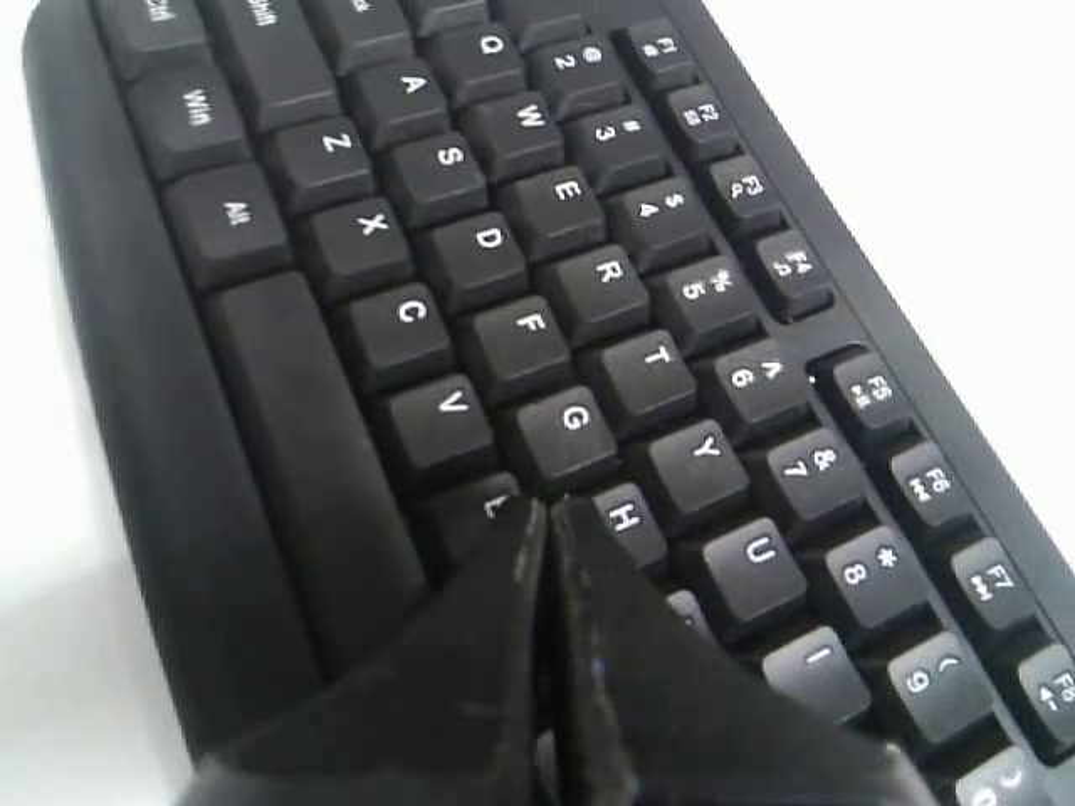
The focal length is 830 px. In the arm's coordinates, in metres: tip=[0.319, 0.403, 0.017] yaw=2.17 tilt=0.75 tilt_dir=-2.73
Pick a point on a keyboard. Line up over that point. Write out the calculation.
Keyboard: at (415, 264)
Going straight down, the gripper lands at: (534, 608)
Error right in the picture: about -0.022 m
Error up in the picture: about 0.061 m
Picture right, in the arm's axes = (cos(yaw), sin(yaw)) = (cos(2.17), sin(2.17)) = (-0.564, 0.826)
Picture up, in the arm's axes = (-sin(yaw), cos(yaw)) = (-0.826, -0.564)
Move = error right * picture right + error up * picture up = -0.022 * (-0.564, 0.826) + 0.061 * (-0.826, -0.564) = (-0.038, -0.053) m
Goal = tip + move = (0.319, 0.403) + (-0.038, -0.053) = (0.281, 0.350) m
Distance to move = sqrt((-0.038)^2 + (-0.053)^2) = 0.065 m
Lined up to begin with (within 0.02 m)? 0.065 >= 0.02, so no
